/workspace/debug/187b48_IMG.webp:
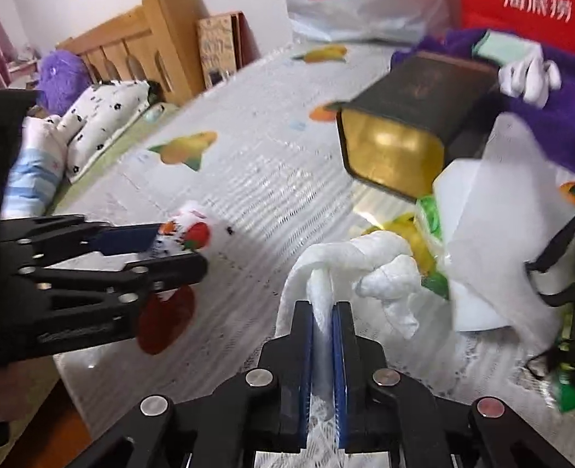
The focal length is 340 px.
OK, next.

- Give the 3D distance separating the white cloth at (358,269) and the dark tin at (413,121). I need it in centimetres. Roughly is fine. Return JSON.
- {"answer_cm": 10}
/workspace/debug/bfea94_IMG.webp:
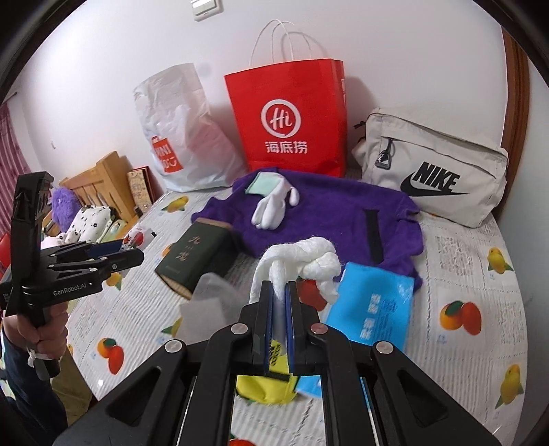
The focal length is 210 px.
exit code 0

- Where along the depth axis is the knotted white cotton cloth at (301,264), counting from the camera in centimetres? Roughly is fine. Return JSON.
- {"answer_cm": 13}
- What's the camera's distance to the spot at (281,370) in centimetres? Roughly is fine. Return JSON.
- {"answer_cm": 19}
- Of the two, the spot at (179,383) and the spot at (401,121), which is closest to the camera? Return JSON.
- {"answer": "spot at (179,383)"}
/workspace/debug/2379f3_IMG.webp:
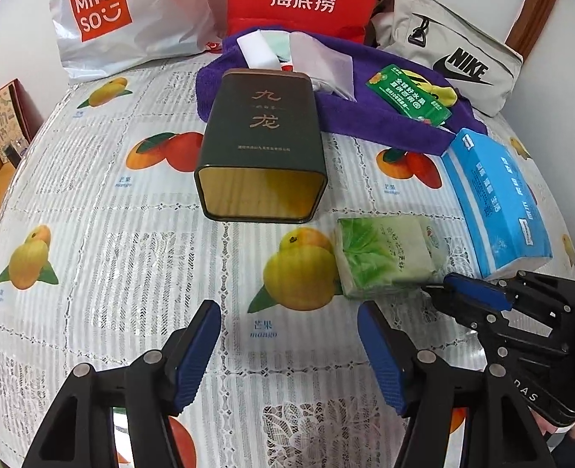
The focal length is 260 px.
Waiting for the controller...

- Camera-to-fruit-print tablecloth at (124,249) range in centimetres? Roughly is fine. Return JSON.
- {"answer_cm": 17}
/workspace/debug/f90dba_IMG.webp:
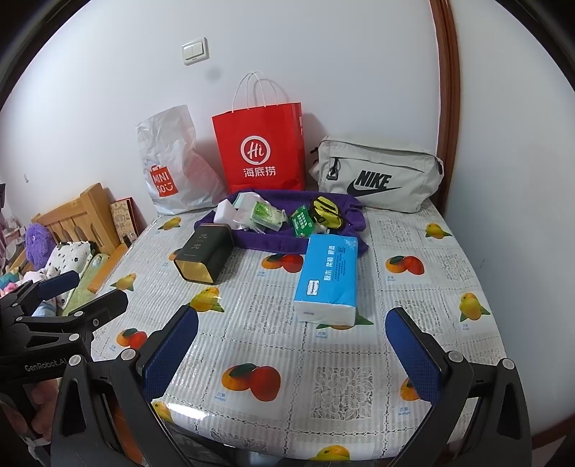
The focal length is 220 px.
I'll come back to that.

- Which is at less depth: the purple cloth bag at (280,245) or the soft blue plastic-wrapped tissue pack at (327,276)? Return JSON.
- {"answer": "soft blue plastic-wrapped tissue pack"}
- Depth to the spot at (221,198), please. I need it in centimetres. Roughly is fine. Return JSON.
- {"answer_cm": 66}
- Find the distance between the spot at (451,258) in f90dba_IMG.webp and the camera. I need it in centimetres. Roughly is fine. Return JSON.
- {"answer_cm": 39}
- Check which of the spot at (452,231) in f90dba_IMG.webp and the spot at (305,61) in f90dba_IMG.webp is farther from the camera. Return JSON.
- {"answer": "spot at (452,231) in f90dba_IMG.webp"}
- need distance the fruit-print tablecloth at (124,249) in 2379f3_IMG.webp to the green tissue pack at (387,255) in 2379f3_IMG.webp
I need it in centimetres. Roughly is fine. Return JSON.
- {"answer_cm": 19}
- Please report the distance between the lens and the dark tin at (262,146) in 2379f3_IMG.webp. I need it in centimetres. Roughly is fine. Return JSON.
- {"answer_cm": 15}
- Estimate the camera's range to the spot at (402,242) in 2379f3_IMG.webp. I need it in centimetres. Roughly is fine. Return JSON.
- {"answer_cm": 18}
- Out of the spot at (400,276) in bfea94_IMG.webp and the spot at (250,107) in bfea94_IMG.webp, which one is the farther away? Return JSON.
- {"answer": "spot at (250,107) in bfea94_IMG.webp"}
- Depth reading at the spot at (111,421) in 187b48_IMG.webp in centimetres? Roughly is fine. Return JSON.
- {"answer_cm": 16}
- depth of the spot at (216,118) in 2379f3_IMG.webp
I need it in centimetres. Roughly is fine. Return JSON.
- {"answer_cm": 16}
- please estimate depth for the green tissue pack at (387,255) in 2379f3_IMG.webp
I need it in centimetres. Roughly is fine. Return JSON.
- {"answer_cm": 17}
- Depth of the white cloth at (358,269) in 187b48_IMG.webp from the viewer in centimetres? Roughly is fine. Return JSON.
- {"answer_cm": 13}
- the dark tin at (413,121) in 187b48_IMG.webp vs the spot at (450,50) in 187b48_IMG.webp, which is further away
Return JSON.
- {"answer": "spot at (450,50) in 187b48_IMG.webp"}
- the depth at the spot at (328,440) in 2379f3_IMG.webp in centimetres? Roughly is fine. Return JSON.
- {"answer_cm": 13}
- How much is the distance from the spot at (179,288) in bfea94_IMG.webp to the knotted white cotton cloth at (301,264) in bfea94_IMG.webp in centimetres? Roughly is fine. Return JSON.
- {"answer_cm": 21}
